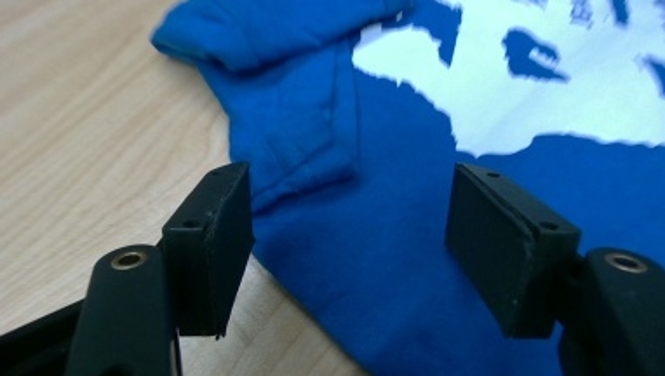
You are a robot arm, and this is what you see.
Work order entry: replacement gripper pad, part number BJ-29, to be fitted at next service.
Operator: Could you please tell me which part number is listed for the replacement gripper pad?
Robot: The part number listed for the replacement gripper pad is BJ-29.
Operator: Judging from the image, how far is the spot at [291, 112] from pixel [270, 40]?
Robot: 32 millimeters
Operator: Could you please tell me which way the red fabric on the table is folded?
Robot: The fabric on the table is actually blue with a pale printed area, not red.
Operator: Which of pixel [658, 305] and pixel [253, 141] is at the greater distance from the camera?
Robot: pixel [253, 141]
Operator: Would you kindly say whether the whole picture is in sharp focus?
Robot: No, the picture looks rather soft, and the far parts of the scene are blurry.
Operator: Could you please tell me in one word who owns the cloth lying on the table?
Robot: Unknown
Operator: Tell me how far into the scene the spot at [291, 112] sits, measured from the camera.
Robot: 128 millimeters
